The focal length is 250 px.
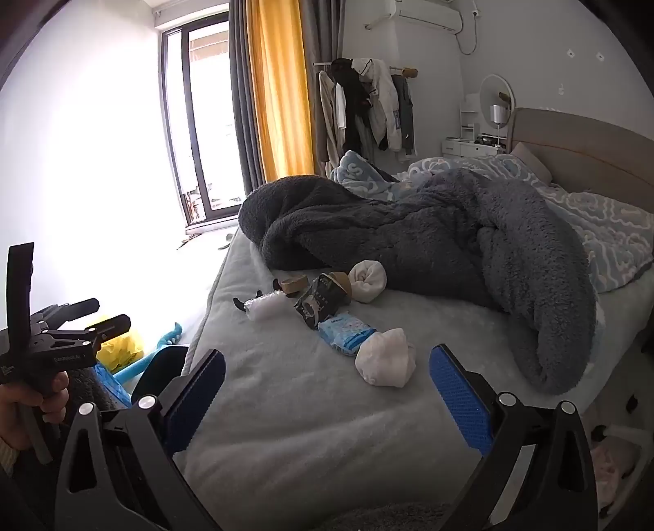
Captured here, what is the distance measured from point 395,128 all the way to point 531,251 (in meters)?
2.01

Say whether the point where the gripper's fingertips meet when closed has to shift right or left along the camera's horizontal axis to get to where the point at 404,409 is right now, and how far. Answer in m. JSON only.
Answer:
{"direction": "right", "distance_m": 0.080}

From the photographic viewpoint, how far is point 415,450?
180 mm

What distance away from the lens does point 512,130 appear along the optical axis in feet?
4.42

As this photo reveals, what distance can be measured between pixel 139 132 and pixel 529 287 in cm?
232.4

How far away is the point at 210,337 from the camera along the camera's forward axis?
1.148 ft

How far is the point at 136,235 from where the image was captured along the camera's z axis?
1.36 metres

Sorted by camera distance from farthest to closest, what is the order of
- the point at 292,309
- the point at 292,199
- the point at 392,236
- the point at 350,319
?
1. the point at 292,199
2. the point at 392,236
3. the point at 292,309
4. the point at 350,319

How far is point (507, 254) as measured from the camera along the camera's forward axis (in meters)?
0.28

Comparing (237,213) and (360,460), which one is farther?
(237,213)

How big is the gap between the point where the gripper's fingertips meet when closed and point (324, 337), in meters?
0.21

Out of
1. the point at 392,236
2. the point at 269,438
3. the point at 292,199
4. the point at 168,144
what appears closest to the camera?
the point at 269,438

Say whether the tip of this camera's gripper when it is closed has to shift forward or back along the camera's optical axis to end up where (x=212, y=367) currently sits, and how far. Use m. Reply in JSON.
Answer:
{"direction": "back", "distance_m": 0.034}

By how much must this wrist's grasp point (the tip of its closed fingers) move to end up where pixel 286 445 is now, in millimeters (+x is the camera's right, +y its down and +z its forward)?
(-40, 127, 69)

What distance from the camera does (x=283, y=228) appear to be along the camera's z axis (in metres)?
0.46

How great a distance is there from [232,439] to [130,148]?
6.525 feet

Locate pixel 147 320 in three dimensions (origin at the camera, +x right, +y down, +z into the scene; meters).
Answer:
(-0.989, 0.251, 1.110)

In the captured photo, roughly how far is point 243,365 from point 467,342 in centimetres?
29.9

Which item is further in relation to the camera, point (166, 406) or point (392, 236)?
point (392, 236)

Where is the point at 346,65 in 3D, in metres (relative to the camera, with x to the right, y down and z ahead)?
(0.153, -1.650, 1.452)

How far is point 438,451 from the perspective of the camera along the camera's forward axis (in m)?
0.17

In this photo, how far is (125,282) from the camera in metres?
1.17

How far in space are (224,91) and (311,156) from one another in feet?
3.71

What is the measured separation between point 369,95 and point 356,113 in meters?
0.23

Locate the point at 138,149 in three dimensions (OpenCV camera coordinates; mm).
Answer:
(-1439, -960, 1329)

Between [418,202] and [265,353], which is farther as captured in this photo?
[418,202]

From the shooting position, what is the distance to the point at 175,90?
1.59 metres
